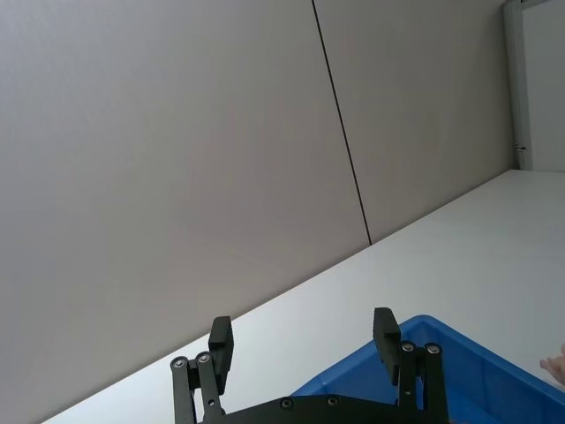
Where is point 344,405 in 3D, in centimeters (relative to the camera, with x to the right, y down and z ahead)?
(2.1, 7.0, 12.2)

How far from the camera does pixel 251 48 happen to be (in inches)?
19.97

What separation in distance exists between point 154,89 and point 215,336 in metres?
0.392

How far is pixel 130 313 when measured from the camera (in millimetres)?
487

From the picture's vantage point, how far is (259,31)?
50.8 cm

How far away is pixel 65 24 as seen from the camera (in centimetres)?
40.6

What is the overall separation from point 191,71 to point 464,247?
1.635ft

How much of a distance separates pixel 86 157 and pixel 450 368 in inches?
18.57

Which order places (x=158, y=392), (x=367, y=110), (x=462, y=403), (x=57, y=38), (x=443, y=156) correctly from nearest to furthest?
1. (x=462, y=403)
2. (x=57, y=38)
3. (x=158, y=392)
4. (x=367, y=110)
5. (x=443, y=156)

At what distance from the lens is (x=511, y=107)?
2.528 ft

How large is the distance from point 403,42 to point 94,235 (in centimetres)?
59.1

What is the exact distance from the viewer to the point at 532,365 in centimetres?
33.9

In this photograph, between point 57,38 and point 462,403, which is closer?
point 462,403

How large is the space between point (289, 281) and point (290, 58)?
363 millimetres

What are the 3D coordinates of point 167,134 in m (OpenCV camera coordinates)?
(-0.160, -0.099, 0.475)

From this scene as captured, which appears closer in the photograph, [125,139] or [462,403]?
[462,403]

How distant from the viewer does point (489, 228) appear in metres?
0.593

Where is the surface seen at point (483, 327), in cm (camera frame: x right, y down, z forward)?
(23.1, 14.0, 40.0)

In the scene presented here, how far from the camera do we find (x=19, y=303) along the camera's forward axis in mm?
425

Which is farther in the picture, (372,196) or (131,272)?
(372,196)

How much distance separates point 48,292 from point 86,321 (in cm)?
6.0

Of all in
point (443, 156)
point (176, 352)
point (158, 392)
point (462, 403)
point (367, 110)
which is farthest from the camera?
point (443, 156)

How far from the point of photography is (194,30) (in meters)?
0.470
